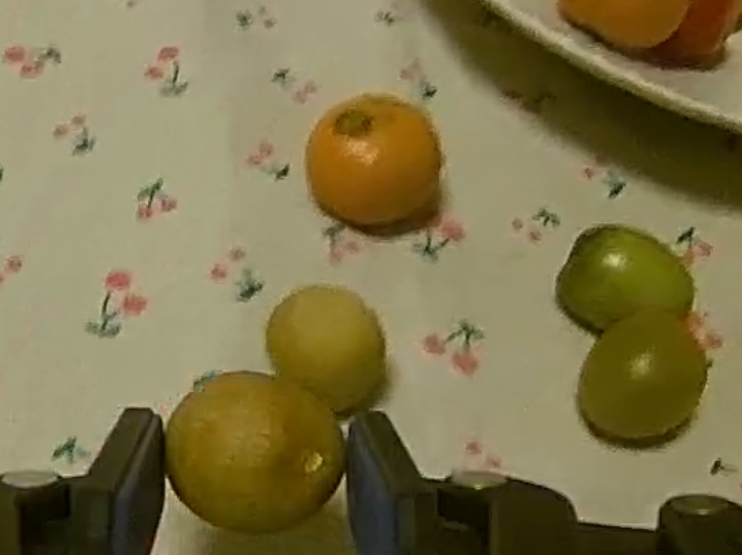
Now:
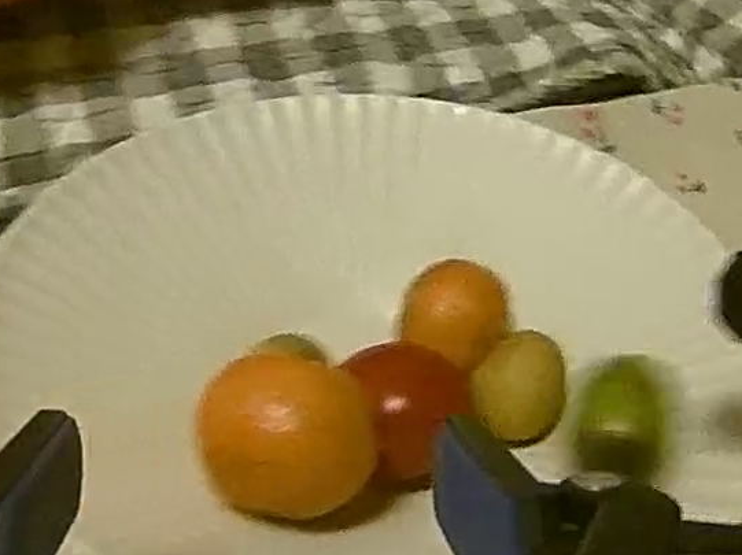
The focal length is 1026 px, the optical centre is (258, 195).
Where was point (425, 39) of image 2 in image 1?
out of view
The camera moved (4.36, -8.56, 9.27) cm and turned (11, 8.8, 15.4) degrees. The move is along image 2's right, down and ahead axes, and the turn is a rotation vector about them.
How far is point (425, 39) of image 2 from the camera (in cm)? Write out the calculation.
Match in image 1: out of view, so can't triangulate
Depth by eye ~ 40.1 cm
